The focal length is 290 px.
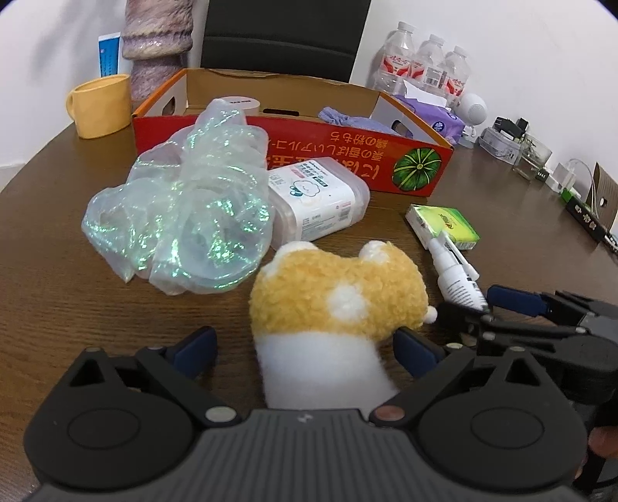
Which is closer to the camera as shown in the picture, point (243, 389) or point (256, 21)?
point (243, 389)

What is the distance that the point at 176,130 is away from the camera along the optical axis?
0.696 ft

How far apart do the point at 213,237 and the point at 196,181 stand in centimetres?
3.6

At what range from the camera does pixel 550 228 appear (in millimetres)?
390

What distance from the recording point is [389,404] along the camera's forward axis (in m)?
0.064

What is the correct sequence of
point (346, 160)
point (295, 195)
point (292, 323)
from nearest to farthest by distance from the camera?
point (292, 323) < point (295, 195) < point (346, 160)

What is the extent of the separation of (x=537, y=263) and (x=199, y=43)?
67.6 centimetres

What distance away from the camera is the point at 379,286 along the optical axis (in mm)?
137

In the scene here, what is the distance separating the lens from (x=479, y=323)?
0.148 meters

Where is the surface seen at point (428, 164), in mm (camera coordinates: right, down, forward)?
(133, -104, 283)

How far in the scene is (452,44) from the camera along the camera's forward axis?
0.454m

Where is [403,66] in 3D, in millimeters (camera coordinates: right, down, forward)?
(192, -382, 452)

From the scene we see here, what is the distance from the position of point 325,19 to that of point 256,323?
1.510 ft

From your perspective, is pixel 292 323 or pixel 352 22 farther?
pixel 352 22

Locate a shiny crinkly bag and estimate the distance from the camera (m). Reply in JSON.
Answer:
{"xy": [182, 209], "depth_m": 0.136}

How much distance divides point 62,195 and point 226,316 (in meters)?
0.233

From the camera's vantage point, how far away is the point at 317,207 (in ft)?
0.645

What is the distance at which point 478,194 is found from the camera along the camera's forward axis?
1.258 feet
